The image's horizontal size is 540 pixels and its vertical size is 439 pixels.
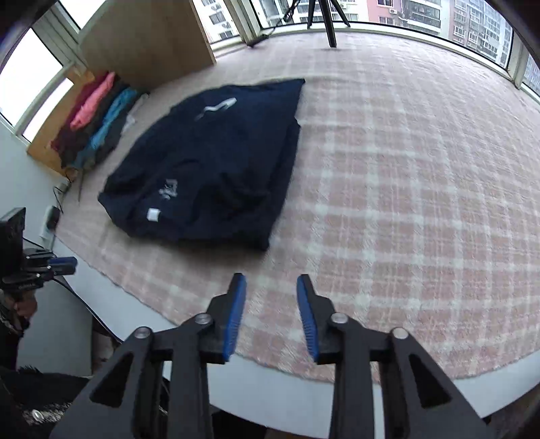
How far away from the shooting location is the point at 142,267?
0.760 feet

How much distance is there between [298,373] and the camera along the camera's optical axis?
14.3 centimetres

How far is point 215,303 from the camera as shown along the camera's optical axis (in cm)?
8.2

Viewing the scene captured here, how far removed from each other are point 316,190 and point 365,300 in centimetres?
11.4

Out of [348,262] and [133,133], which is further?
[133,133]

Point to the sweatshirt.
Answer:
(216, 162)

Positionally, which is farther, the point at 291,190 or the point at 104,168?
the point at 104,168

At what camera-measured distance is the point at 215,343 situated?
6.1 centimetres

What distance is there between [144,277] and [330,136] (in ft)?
0.945

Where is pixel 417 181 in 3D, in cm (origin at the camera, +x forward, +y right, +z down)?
(17.5, 15.4, -4.4)

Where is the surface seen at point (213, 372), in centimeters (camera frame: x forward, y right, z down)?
(16.2, -5.6, 14.7)

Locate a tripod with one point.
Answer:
(326, 19)

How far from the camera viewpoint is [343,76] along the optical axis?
273mm

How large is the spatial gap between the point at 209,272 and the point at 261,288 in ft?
0.189

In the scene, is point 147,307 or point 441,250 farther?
point 147,307

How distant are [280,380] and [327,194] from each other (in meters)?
0.180

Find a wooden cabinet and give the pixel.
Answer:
(145,40)

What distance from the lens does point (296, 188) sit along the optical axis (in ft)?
0.684

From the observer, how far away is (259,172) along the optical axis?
0.696 ft

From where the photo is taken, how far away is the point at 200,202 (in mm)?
221
